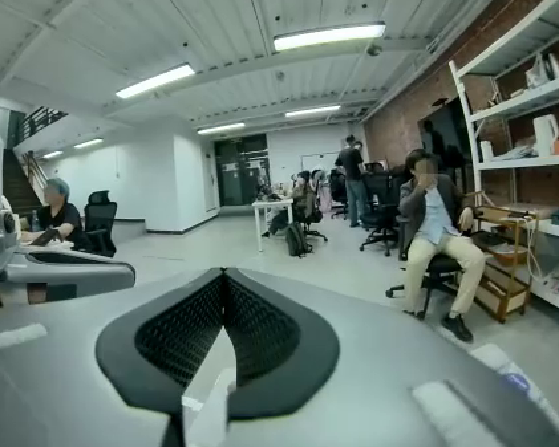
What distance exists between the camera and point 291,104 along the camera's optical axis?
403.7 centimetres

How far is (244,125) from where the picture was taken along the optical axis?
14.704 ft

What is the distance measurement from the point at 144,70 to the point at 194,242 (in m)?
3.035

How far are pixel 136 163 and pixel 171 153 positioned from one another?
1051 mm

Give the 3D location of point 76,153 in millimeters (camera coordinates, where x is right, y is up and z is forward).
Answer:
(-5824, 1743, 3683)

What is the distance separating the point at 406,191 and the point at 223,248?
8.589ft

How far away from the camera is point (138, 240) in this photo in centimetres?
352.7

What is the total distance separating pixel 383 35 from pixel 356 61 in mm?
736

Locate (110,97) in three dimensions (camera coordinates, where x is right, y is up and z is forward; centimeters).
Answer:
(-283.0, 206.1, 217.1)

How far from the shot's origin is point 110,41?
42.26 inches

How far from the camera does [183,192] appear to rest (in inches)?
162.02

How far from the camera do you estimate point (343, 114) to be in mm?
4727

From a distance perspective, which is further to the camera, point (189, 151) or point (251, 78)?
point (189, 151)

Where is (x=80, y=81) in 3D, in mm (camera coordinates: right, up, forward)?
(-2795, 1920, 1467)

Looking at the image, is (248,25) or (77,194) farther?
(77,194)

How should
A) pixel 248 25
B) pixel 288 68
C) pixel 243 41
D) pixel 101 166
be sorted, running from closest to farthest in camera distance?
pixel 248 25 < pixel 243 41 < pixel 288 68 < pixel 101 166

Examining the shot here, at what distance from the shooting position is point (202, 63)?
2.014 meters

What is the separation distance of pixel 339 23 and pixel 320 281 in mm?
2888

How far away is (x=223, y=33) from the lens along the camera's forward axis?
154.6 cm

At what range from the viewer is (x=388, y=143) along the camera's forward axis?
421.6 cm

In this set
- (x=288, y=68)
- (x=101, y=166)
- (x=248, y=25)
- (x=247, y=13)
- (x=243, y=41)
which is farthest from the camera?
(x=101, y=166)

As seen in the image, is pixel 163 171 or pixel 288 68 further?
pixel 163 171

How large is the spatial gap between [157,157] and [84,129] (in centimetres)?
226.4
